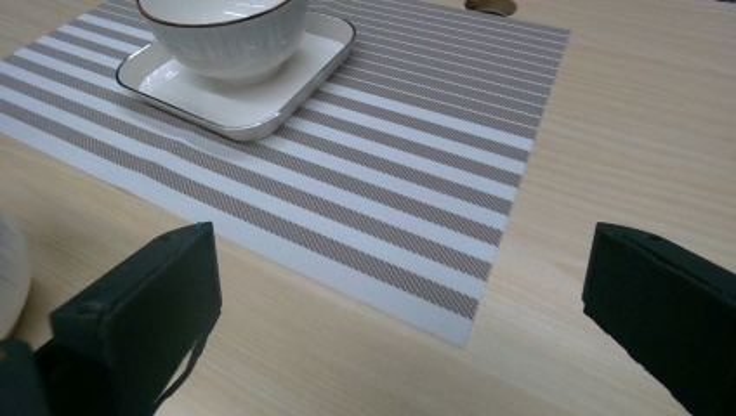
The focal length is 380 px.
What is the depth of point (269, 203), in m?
0.229
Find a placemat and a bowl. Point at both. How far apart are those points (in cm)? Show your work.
Placemat: pixel (367, 196), depth ≈ 23.0 cm
Bowl: pixel (231, 39), depth ≈ 24.3 cm
Offset in the image plane ≈ 13.5 cm
Depth offset = 24.3 - 23.0 = 1.3 cm
Straight-line distance = √(offset in the image plane² + depth offset²) = √(13.5² + 1.3²) = 13.6 cm
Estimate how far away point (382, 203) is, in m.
0.226
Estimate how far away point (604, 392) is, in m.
0.163
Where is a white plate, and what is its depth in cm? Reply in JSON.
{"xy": [242, 111], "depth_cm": 27.8}
